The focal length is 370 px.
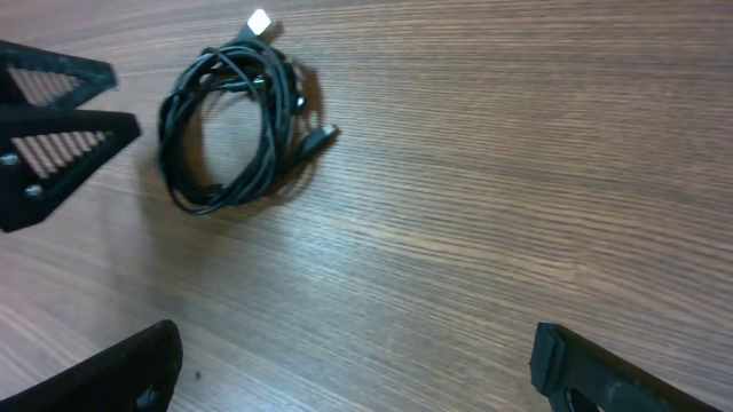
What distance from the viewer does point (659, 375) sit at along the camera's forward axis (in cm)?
14.9

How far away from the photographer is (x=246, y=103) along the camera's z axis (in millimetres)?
269

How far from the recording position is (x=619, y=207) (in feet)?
0.541

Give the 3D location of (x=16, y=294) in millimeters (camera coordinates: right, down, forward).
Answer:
(-326, 84, 347)

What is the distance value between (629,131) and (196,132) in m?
0.277

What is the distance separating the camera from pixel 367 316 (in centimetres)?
20.3

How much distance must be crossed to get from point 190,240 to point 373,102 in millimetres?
163

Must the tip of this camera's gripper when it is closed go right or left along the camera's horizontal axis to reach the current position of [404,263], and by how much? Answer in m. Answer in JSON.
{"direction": "right", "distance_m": 0.023}

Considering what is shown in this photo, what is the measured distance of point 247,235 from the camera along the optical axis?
0.247 metres

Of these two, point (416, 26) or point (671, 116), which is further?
point (416, 26)

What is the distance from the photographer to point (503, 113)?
19.3cm

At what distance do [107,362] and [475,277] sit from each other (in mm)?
155

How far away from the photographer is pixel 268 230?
0.241 meters

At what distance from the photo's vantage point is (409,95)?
21.7cm

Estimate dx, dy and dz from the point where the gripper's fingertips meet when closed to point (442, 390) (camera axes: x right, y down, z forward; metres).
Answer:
(0.039, 0.056, 0.086)

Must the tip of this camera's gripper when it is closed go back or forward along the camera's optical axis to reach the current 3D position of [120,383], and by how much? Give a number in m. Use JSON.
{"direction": "back", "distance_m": 0.023}

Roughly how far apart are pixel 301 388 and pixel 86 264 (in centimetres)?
23.1

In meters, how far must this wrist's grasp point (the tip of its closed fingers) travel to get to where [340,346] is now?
0.121

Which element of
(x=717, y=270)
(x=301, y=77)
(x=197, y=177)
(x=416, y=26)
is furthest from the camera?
(x=197, y=177)

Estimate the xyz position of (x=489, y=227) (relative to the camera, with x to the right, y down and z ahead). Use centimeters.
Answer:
(6.4, 1.1, 18.6)

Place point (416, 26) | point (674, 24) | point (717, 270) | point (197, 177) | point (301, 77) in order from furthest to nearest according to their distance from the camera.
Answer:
point (197, 177) > point (301, 77) > point (416, 26) > point (674, 24) > point (717, 270)

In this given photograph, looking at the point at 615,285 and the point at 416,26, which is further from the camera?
the point at 416,26

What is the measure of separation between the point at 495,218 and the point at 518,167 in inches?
1.09

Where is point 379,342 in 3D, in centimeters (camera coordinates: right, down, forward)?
(0.9, 7.4, 19.8)

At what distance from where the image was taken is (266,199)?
0.246m

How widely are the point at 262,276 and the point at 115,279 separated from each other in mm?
147
